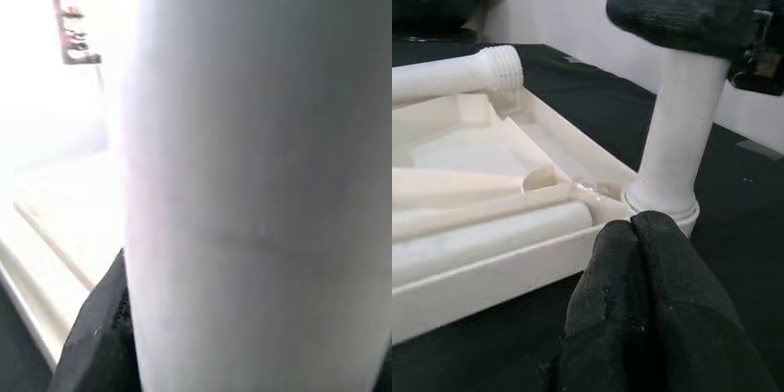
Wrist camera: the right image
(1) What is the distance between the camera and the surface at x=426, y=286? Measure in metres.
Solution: 0.166 m
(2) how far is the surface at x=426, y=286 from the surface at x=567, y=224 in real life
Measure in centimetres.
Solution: 8.7 cm
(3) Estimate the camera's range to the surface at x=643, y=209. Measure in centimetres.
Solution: 21.2 cm
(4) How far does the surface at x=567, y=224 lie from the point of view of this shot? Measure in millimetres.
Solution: 220 mm
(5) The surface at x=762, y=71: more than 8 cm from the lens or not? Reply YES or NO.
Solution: YES
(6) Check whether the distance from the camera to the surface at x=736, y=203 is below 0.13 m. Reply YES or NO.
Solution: NO
